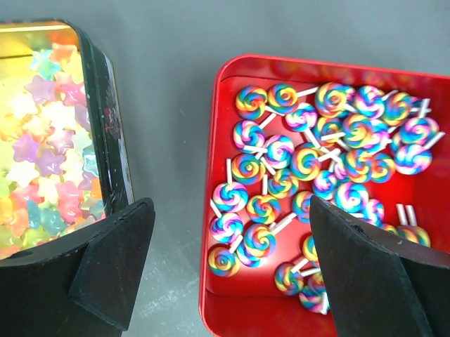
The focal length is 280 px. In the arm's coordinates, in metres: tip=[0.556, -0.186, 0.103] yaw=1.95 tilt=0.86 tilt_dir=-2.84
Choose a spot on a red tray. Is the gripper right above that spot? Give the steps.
Red tray: pixel (241, 305)
Going straight down, the gripper lands at: (223, 191)
Gap right in the image ≈ 0.014 m
Gap up in the image ≈ -0.092 m
Image right, in the arm's axes = (cos(yaw), sin(yaw)) = (cos(1.95), sin(1.95)) = (-0.370, 0.929)
Image up, in the arm's axes = (-sin(yaw), cos(yaw)) = (-0.929, -0.370)
Move = gap right × image right + gap up × image up = 0.014 × (-0.370, 0.929) + (-0.092) × (-0.929, -0.370) = (0.080, 0.047) m
Target = tip + move = (0.556, -0.186) + (0.080, 0.047) = (0.636, -0.139) m
Length of the move = √(0.080² + 0.047²) = 0.093 m
Lined up (within 0.02 m)? 0.093 ≥ 0.02, so no
